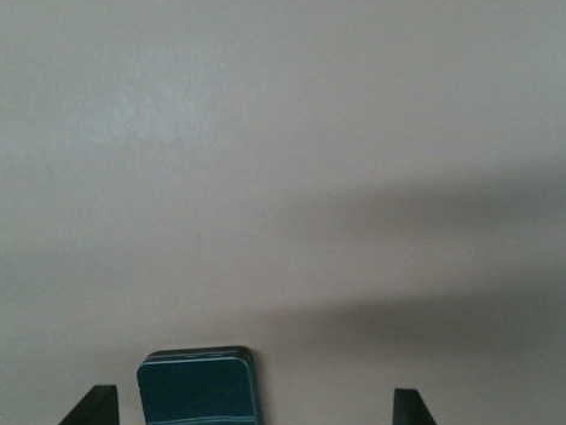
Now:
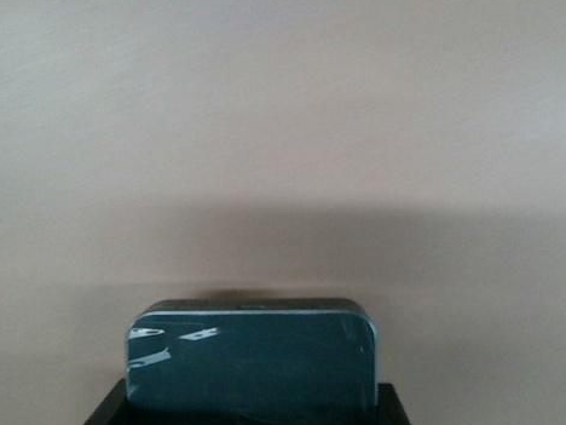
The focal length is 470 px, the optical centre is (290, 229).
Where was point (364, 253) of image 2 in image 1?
[423, 199]
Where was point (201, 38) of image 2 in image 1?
[287, 89]
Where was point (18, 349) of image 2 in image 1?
[220, 303]
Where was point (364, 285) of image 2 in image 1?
[427, 220]
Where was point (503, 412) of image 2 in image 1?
[554, 292]
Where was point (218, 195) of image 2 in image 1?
[318, 183]
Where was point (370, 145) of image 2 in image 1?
[410, 127]
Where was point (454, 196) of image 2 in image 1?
[477, 147]
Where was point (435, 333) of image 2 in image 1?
[487, 244]
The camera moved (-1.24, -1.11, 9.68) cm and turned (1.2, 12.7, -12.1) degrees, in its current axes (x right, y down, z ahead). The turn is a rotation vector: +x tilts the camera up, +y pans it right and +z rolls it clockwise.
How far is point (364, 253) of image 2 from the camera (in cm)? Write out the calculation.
In image 1: (423, 199)
Lens distortion: small
Without the rotation = (423, 199) rotated by (-1.2, -12.7, 12.1) degrees = (318, 226)
Disparity in x = 318 - 364 = -46 px
Pixels from centre = 318 - 290 = 28 px
Depth = (focal length * move right - pixels from centre * move ahead) / disparity = (470 * (-1.24) - 28 * 9.68) / (-46) = (-582.8 - 271.04) / (-46) = -853.84 / (-46) = 18.6 cm
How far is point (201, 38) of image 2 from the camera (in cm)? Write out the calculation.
In image 1: (287, 89)
Lens distortion: small
Without the rotation = (287, 89) rotated by (-1.2, -12.7, 12.1) degrees = (211, 88)
Disparity in y = 88 - 38 = 50 px
Pixels from centre = 88 - 229 = -141 px
Depth = (focal length * move down - pixels from centre * move ahead) / disparity = (470 * (-1.11) - (-141) * 9.68) / 50 = (-521.7 - (-1364.88)) / 50 = 843.18 / 50 = 16.9 cm
